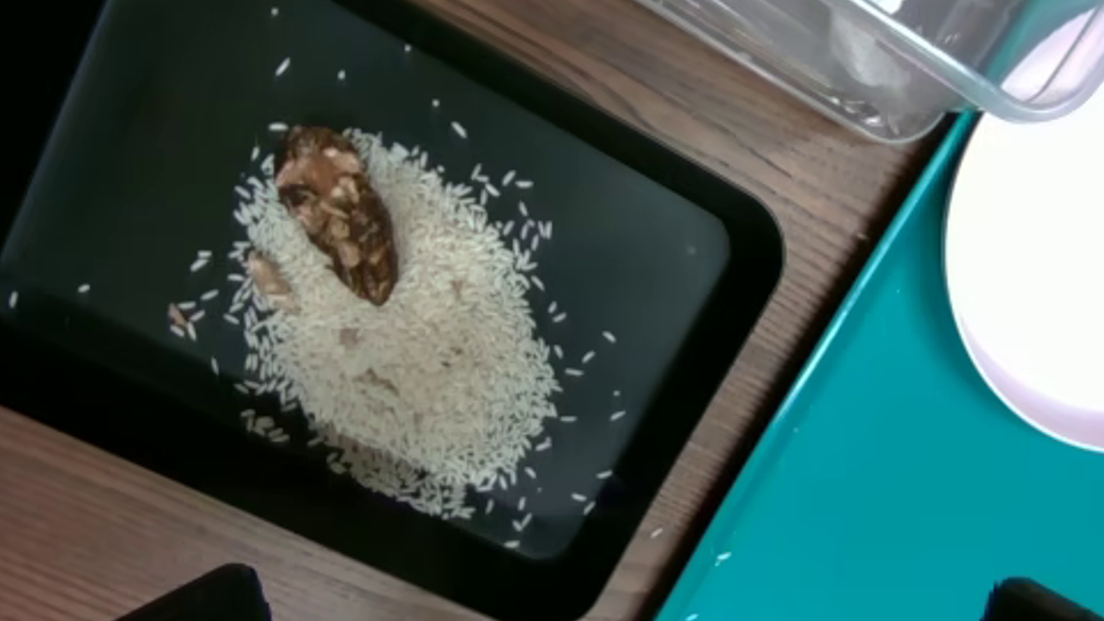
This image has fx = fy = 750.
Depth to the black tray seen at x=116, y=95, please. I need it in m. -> about 0.269 m
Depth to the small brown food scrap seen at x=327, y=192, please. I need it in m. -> about 0.263 m
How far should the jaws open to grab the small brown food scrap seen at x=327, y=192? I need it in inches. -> about 1.1 in
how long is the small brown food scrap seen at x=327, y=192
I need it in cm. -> about 6.5 cm
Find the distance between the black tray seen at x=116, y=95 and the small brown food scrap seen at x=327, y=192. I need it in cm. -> about 8.9 cm
